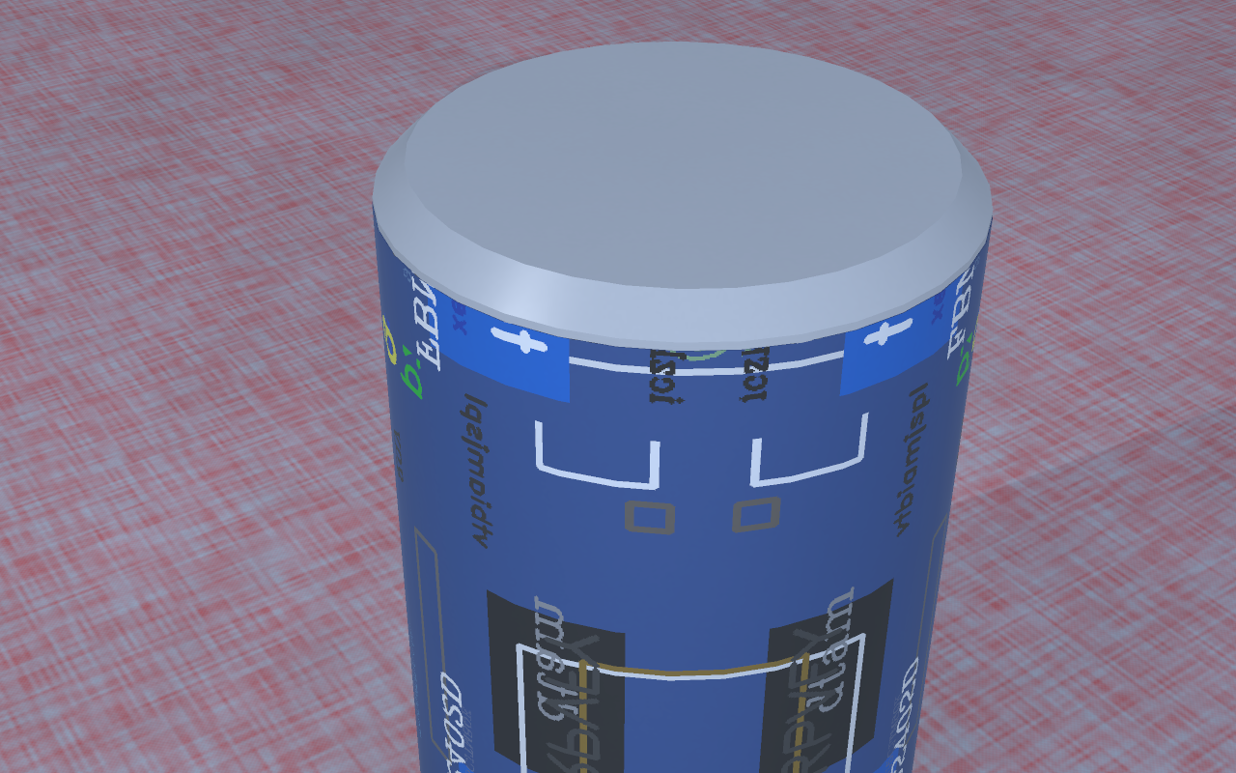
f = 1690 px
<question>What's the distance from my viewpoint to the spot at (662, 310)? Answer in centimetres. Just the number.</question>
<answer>17.3</answer>
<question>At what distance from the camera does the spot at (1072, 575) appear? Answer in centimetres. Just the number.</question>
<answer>30.6</answer>
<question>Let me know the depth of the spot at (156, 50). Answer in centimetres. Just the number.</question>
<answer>50.5</answer>
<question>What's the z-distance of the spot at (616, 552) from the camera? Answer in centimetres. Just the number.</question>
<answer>18.9</answer>
